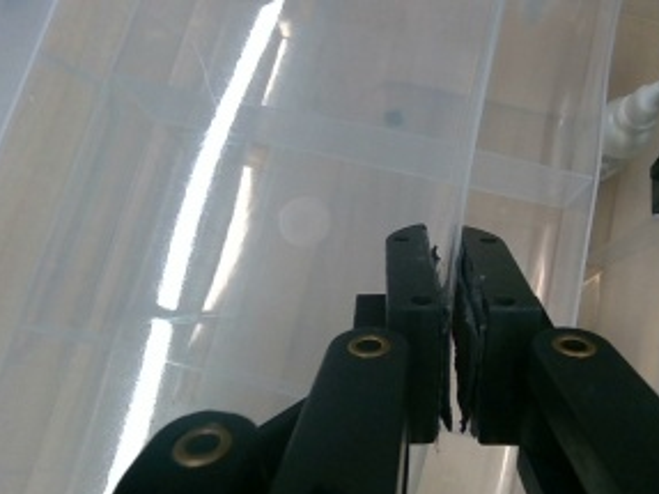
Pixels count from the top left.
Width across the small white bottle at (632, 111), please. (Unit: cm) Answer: The physical width of the small white bottle at (632, 111) comes out to 2.6 cm.
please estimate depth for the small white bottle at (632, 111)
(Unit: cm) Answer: The small white bottle at (632, 111) lies at roughly 24.7 cm from the camera.
